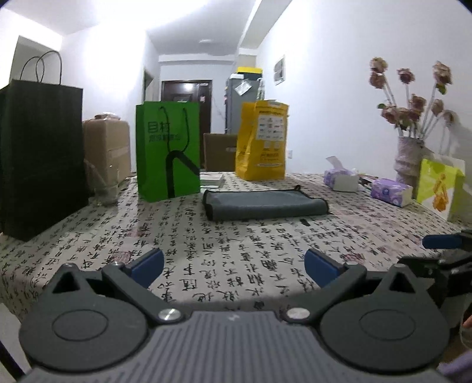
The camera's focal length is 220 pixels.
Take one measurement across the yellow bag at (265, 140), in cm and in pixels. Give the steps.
Actual size ≈ 19.1 cm
Opposite edges: (237, 139), (285, 141)
Apparent size = √((285 − 237)² + (141 − 139)²) = 48 px
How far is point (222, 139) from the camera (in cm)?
151.9
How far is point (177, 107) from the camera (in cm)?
55.3
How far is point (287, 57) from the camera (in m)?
2.094
